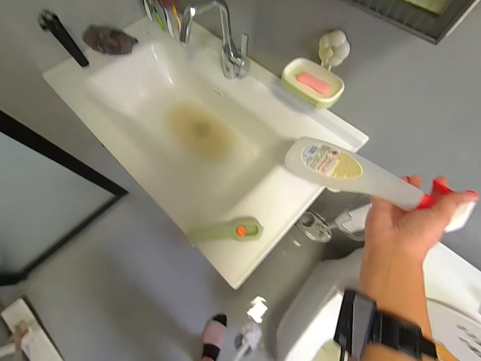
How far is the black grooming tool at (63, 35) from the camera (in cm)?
63.6
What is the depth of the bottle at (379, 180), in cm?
39.7
